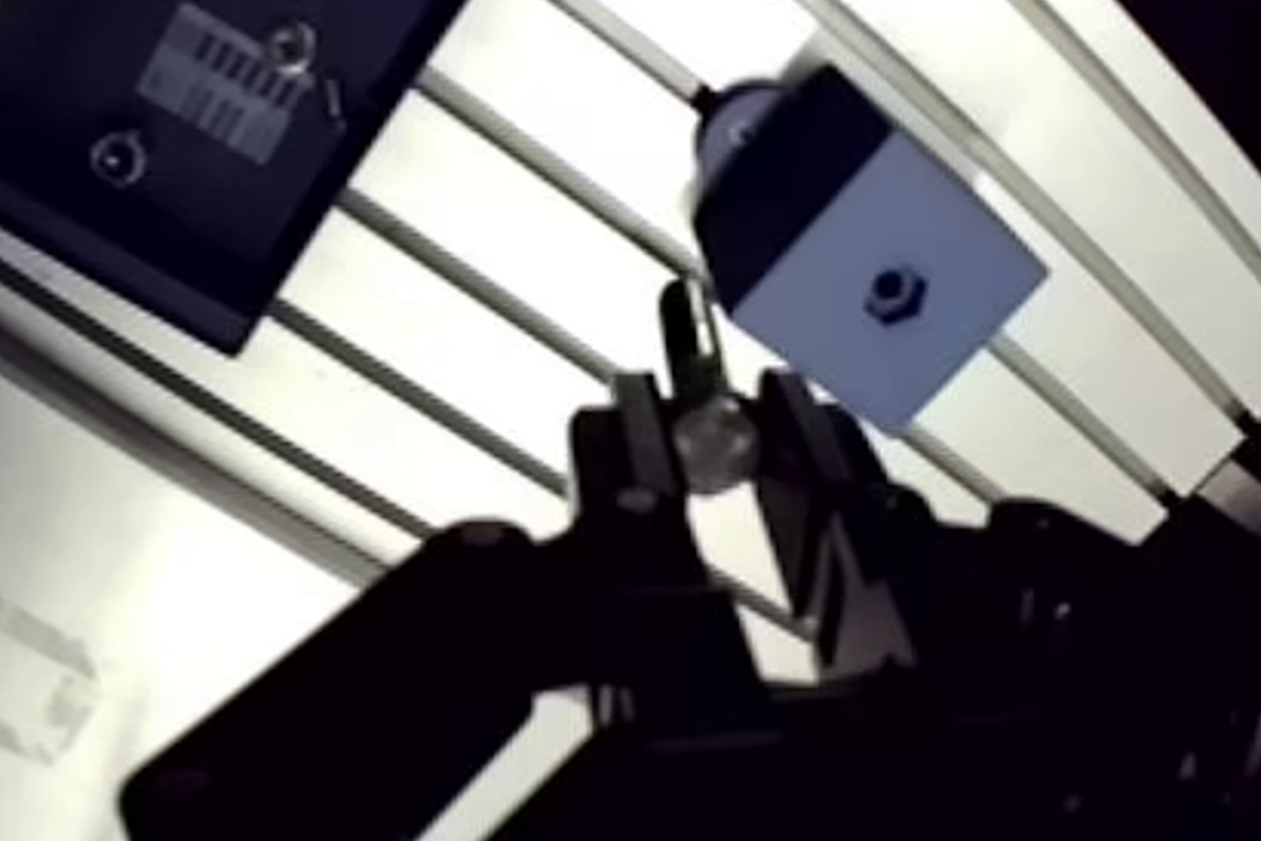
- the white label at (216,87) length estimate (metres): 0.050
